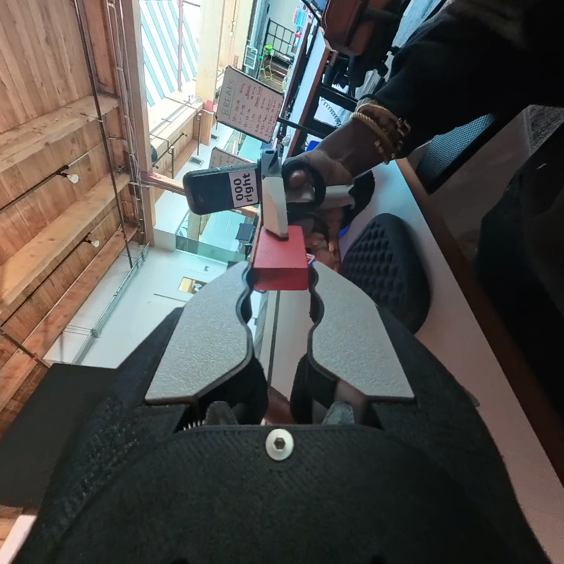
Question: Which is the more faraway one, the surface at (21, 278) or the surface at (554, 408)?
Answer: surface at (21, 278)

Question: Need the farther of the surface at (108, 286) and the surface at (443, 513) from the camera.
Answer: surface at (108, 286)

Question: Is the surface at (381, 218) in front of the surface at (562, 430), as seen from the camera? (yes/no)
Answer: no

